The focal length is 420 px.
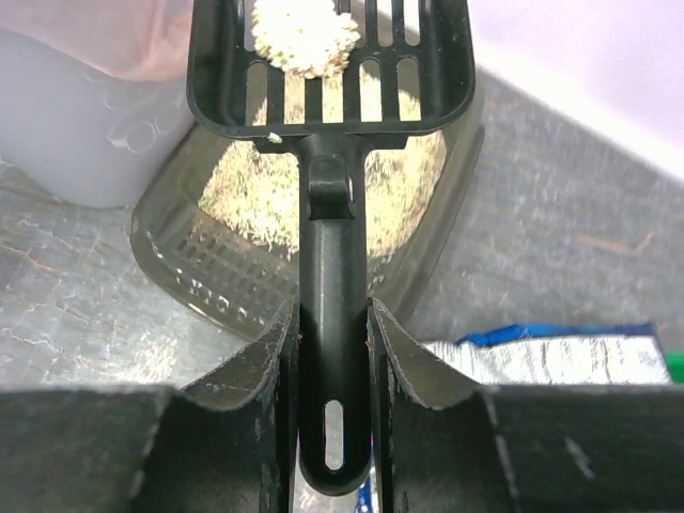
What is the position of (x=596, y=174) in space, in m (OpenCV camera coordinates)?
(0.336, -0.108, 0.542)

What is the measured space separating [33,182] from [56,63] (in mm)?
234

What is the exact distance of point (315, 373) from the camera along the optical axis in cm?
12.8

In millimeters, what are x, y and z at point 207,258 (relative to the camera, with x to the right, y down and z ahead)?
(-111, 1, 350)

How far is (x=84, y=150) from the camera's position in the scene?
1.064ft

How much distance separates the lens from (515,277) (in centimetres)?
47.0

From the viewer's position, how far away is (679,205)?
54.6 cm

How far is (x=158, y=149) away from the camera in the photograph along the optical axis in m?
0.375

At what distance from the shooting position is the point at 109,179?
0.372 m

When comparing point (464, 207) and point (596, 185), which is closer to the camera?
point (464, 207)

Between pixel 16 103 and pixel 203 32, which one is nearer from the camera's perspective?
pixel 203 32

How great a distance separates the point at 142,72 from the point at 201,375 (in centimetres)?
25.8

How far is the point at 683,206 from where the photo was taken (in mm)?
547

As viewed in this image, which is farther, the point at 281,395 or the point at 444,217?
the point at 444,217

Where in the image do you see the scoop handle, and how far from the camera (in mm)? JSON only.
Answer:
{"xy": [328, 238], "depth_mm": 133}

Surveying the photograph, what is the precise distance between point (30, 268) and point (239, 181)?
0.217 meters

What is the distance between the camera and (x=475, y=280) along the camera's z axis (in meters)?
0.461

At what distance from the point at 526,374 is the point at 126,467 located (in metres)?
0.376
